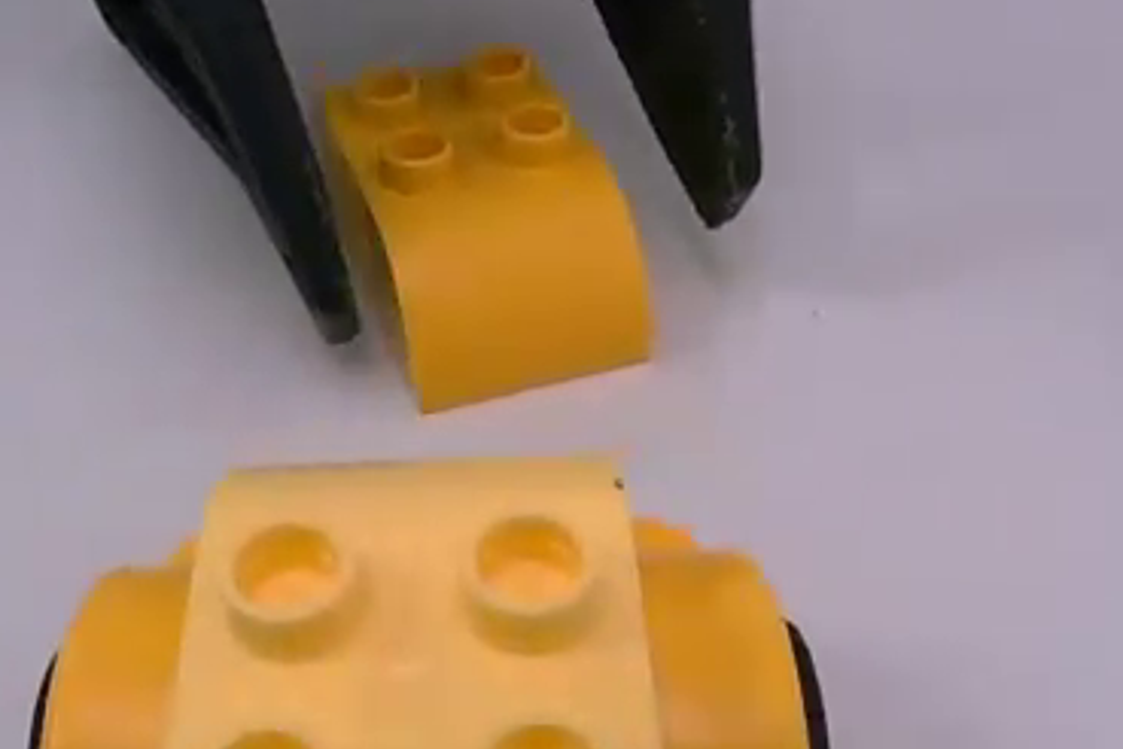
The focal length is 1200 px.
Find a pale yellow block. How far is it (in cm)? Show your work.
Position in the image: (412, 741)
Edges: (175, 707), (653, 701)
Apparent size = √((653 - 175)² + (707 - 701)²) = 478 px
Physical size ≈ 3.1 cm
Depth = focal length × physical size / apparent size = 1200 × 3.1 / 478 = 7.8 cm
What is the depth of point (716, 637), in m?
0.087
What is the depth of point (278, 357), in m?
0.165
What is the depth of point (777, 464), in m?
0.146
